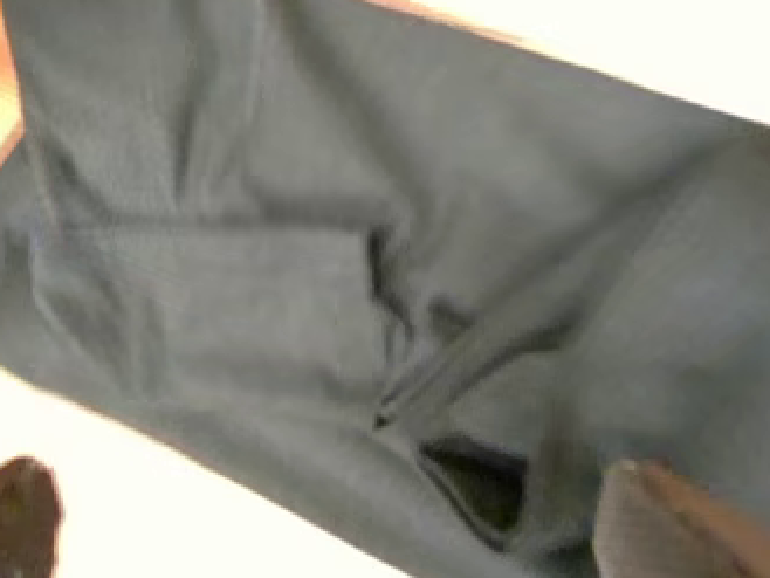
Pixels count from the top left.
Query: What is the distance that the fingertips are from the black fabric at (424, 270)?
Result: around 6.5 in
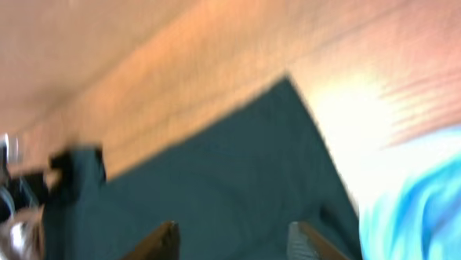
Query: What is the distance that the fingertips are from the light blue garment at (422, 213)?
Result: around 8.7 in
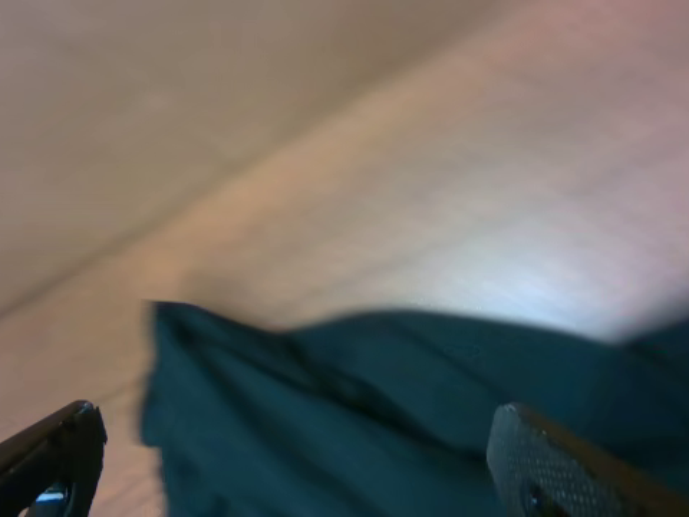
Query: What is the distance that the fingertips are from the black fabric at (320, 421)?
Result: around 10.1 in
